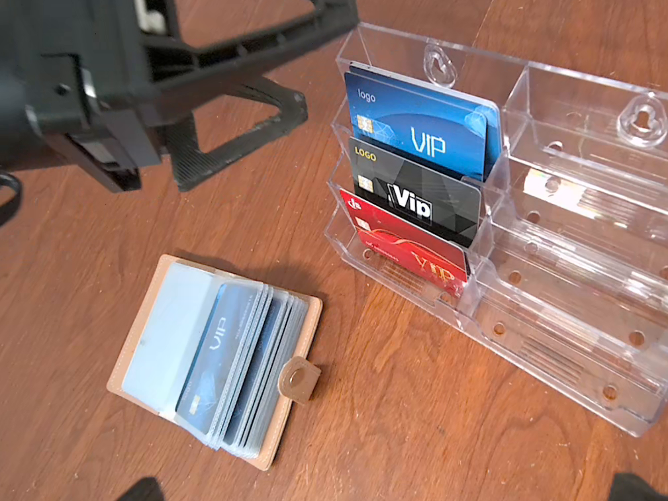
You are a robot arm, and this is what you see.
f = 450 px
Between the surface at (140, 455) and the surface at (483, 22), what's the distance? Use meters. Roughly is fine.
0.39
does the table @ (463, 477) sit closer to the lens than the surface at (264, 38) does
No.
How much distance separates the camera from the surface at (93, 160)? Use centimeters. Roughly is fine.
17
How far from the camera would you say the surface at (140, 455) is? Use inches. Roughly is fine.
14
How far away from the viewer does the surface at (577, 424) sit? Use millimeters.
211
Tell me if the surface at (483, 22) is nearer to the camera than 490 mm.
Yes.
